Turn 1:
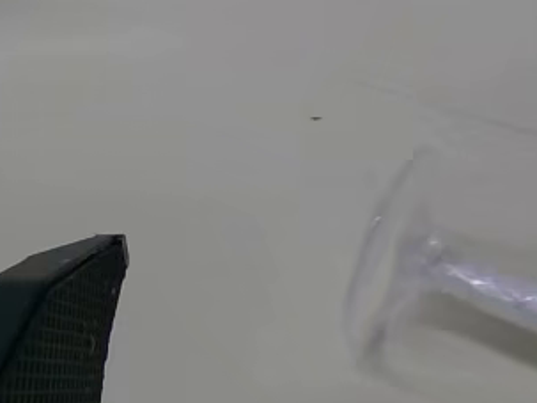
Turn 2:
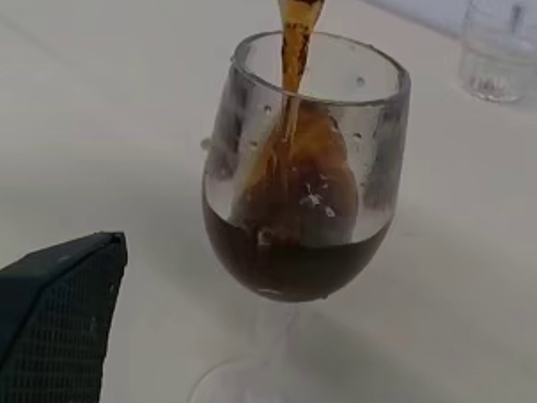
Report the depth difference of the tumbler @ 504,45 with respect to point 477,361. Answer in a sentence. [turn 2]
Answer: The depth of the tumbler @ 504,45 minus the depth of point 477,361 comes out to 23.6 cm.
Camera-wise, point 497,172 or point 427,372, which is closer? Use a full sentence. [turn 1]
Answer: When point 497,172 and point 427,372 are compared by distance to the camera, the closer is point 427,372.
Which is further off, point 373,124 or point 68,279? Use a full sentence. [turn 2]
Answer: Checking point 373,124 against point 68,279, the farther from the camera turns out to be point 373,124.
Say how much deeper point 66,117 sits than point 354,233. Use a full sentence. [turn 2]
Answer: Relative to the camera, point 66,117 is deeper than point 354,233 by 26.5 cm.
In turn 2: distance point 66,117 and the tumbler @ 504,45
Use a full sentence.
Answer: The real-world distance between point 66,117 and the tumbler @ 504,45 is approximately 35.7 cm.
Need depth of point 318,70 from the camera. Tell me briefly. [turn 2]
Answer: The camera is separated from point 318,70 by 23.4 cm.
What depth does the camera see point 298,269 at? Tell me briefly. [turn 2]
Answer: The range from the camera to point 298,269 is 22.9 cm.
